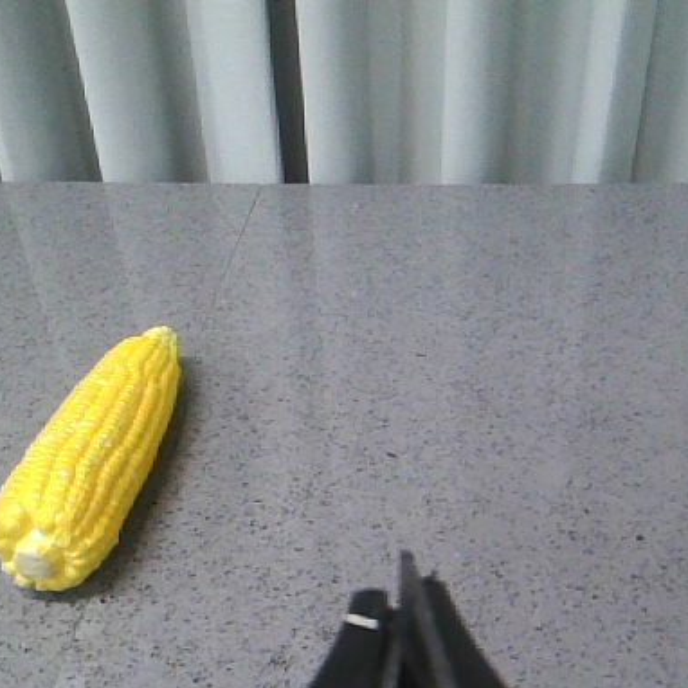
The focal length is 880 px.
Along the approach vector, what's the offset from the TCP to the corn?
217 mm.
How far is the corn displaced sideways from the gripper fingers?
133 mm left.
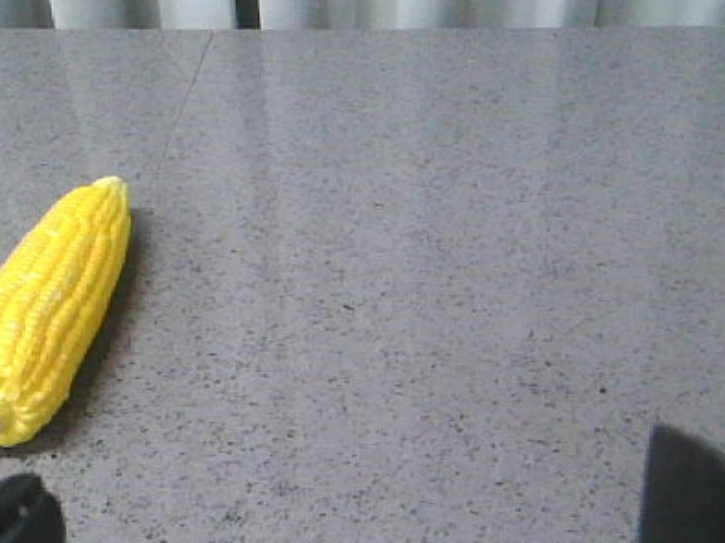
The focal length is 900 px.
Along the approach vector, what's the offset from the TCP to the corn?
219 mm.
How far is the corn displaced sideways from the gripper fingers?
133 mm left.
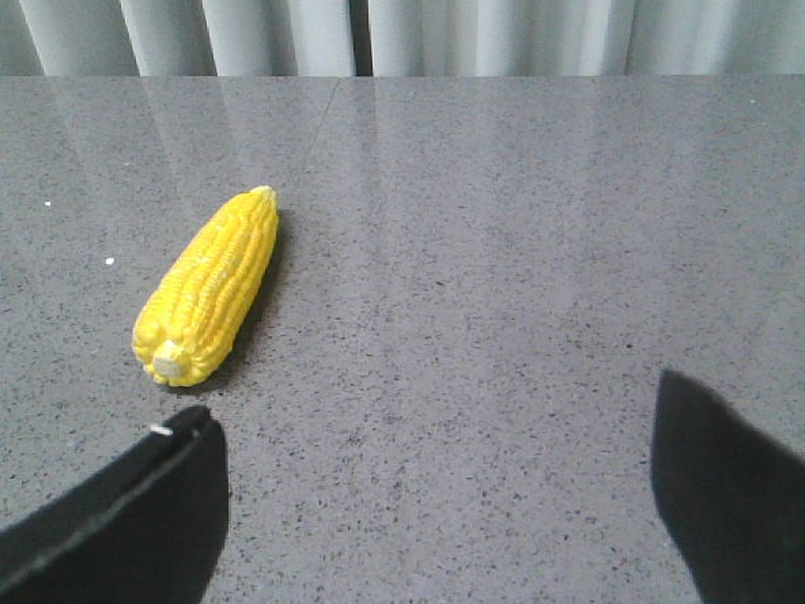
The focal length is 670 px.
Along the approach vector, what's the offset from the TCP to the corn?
217 mm.
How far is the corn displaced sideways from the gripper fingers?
130 mm left.
